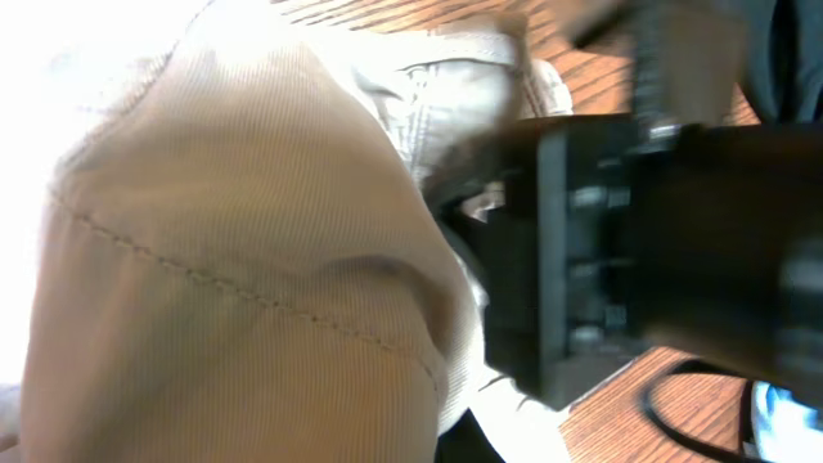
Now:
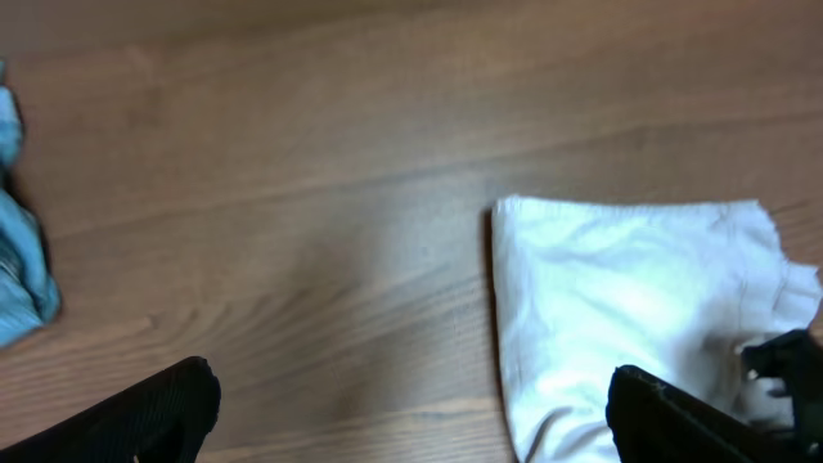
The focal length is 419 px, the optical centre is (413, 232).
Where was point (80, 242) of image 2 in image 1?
out of view
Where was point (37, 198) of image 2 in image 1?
out of view
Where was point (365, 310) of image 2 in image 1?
out of view
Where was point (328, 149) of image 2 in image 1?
out of view
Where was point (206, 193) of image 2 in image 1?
out of view
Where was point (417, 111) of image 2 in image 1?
out of view
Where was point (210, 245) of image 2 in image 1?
out of view
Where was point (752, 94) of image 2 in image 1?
out of view
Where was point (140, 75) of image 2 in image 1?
out of view
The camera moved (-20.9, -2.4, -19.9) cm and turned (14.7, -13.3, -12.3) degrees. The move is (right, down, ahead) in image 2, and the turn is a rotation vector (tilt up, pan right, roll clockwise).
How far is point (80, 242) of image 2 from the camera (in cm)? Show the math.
Same point in image 1: out of view, so can't triangulate
Depth by eye ~ 37.0 cm
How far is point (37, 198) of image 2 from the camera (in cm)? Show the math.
Same point in image 1: out of view, so can't triangulate
Depth by eye ~ 37.2 cm
